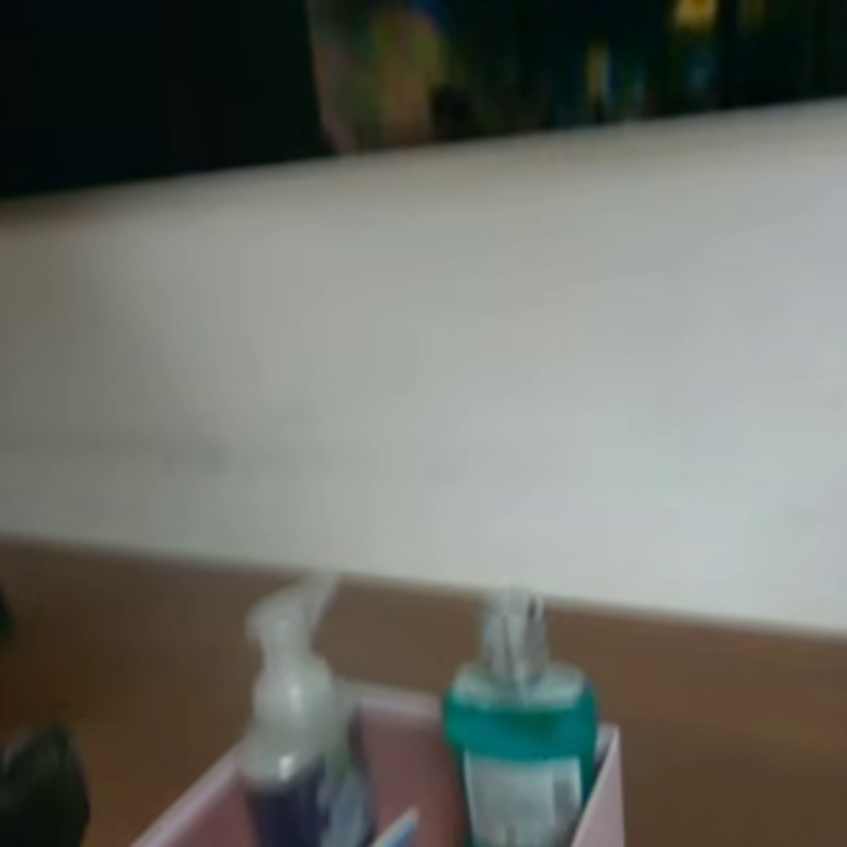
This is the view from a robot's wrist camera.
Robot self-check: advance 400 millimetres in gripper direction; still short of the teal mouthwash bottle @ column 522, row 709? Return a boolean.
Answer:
False
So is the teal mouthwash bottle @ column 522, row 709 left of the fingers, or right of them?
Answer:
right
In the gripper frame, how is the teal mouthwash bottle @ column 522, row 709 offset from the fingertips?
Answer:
Right 17 millimetres / down 199 millimetres / forward 236 millimetres
